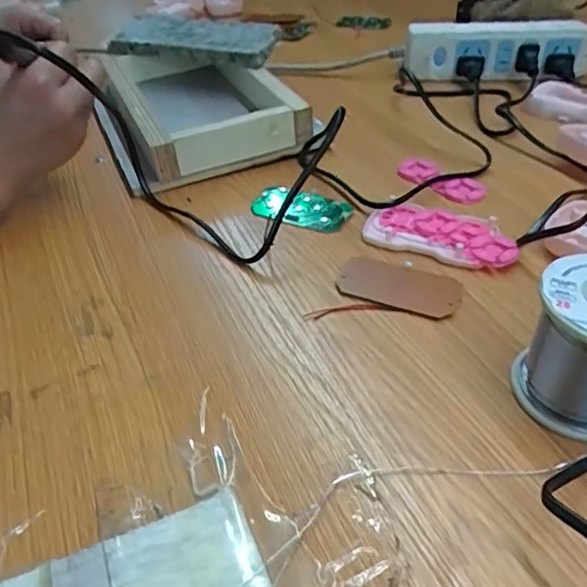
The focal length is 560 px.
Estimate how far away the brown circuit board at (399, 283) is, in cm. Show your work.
Edges: (340, 272), (459, 302)
True size: about 7.8 cm
Size in the image = sqrt((459 - 340)^2 + (302 - 272)^2) = 123 px
Distance from the camera = focal length * true size / size in the image = 560 * 7.8 / 123 = 35.5 cm
